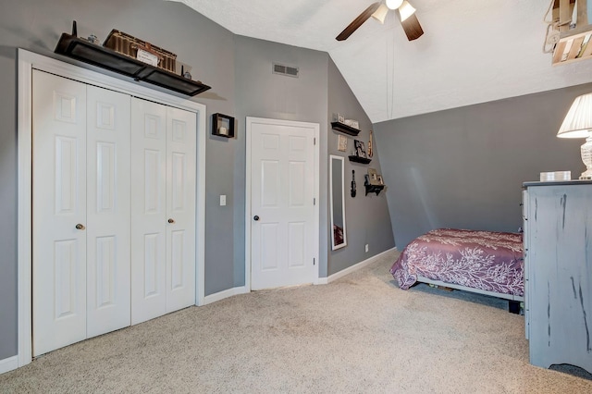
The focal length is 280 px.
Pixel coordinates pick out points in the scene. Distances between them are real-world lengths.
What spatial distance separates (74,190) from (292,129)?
2.32m

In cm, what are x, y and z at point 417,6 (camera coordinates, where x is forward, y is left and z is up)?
(275, -120, 188)

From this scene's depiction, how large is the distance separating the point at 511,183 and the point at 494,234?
2.85ft

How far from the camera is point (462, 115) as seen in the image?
4.08 metres

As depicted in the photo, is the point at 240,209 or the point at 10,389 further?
the point at 240,209

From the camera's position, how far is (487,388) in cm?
168

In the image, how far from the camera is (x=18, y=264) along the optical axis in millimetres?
1867

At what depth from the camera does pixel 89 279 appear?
223 cm

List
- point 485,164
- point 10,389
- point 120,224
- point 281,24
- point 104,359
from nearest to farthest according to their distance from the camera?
point 10,389
point 104,359
point 120,224
point 281,24
point 485,164

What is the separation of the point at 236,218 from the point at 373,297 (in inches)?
72.0

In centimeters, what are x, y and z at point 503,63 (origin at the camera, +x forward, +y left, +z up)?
(330, -245, 158)

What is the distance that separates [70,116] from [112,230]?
37.1 inches

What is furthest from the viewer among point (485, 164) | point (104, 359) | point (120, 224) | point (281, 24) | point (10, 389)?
point (485, 164)

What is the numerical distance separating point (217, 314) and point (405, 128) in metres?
3.98

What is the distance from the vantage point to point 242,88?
330 centimetres

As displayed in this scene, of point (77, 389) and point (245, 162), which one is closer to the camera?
point (77, 389)

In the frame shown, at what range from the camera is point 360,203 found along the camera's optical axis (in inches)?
179

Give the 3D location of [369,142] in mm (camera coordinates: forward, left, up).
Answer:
(4836, -1273, 937)

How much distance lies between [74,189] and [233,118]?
1.67 metres

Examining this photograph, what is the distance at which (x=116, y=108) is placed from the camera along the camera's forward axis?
2.36m

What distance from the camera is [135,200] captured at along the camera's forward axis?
8.20ft

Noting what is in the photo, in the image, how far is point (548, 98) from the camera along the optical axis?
345cm

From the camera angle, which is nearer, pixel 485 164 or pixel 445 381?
pixel 445 381
